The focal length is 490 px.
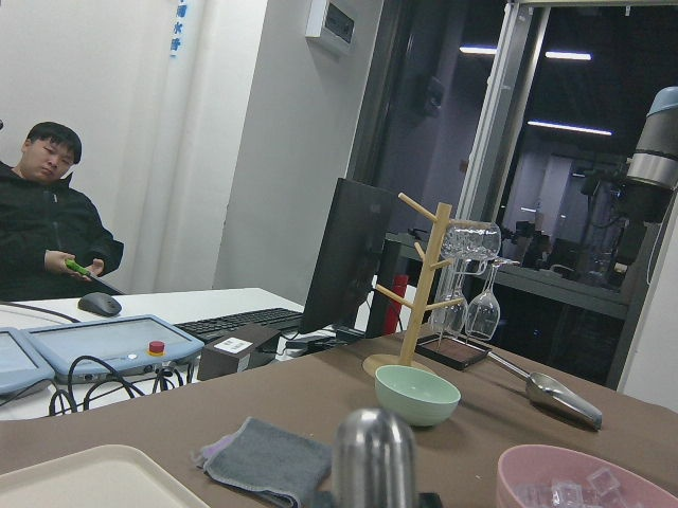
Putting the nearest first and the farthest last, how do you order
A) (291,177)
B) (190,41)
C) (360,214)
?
(360,214)
(190,41)
(291,177)

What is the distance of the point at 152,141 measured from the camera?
8.021 feet

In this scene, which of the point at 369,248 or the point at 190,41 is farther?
the point at 190,41

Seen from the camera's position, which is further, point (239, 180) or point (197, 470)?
point (239, 180)

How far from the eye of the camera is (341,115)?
2.859 m

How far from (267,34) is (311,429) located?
2.027 m

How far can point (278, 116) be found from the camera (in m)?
2.433

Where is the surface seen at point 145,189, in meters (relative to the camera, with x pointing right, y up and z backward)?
(-0.975, 0.337, -2.480)

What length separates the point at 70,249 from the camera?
1888 millimetres

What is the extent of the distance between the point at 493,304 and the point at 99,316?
947 millimetres

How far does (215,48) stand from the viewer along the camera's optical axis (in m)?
2.310

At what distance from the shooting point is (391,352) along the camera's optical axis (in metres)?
1.065

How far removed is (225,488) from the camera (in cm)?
50.2

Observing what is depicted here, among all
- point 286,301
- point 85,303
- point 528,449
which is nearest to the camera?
point 528,449

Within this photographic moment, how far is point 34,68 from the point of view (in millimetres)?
2080

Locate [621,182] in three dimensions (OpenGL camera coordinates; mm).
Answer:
(473, 125, -826)

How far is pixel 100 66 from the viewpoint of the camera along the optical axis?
7.532 feet

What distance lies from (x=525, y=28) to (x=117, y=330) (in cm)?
132.2

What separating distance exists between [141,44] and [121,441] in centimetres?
238.8

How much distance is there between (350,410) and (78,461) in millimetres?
381

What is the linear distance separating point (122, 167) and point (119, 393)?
6.562ft

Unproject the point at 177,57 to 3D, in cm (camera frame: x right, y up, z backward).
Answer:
(-77.1, 94.9, -234.2)

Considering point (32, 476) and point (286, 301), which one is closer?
point (32, 476)
